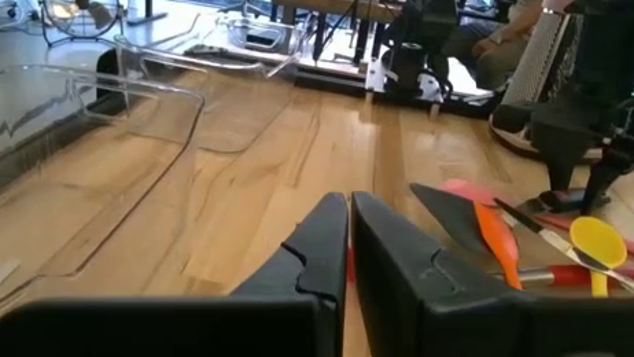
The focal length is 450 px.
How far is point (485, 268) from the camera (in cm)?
36.0
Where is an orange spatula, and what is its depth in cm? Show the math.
Pixel: (496, 232)
Opposite edges: (482, 205), (519, 277)
Size in pixels = sqrt((519 - 482)^2 + (277 - 205)^2) = 81 px
Actual size ≈ 7.0 cm
Distance from the camera = focal length * actual size / size in pixels = 450 * 7.0 / 81 = 38.9 cm
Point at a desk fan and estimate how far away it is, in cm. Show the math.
Pixel: (81, 11)
Opposite edges: (42, 7), (119, 3)
Size in pixels = sqrt((119 - 42)^2 + (7 - 3)^2) = 77 px
Actual size ≈ 66.5 cm
Distance from the camera = focal length * actual size / size in pixels = 450 * 66.5 / 77 = 388.6 cm
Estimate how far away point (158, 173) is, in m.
0.443
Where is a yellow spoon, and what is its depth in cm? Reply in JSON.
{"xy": [597, 239], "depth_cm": 38.0}
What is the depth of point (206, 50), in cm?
82.1
